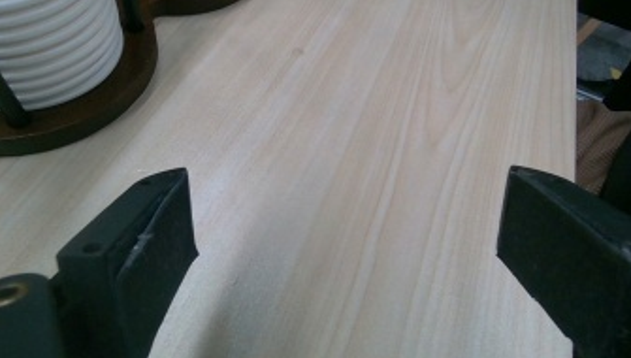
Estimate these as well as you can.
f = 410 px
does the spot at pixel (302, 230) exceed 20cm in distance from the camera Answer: nope
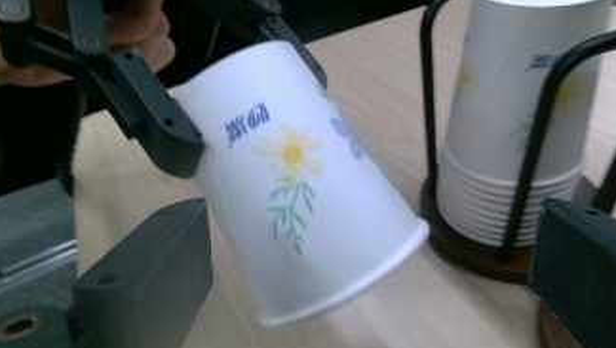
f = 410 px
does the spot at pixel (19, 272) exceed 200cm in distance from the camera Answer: nope
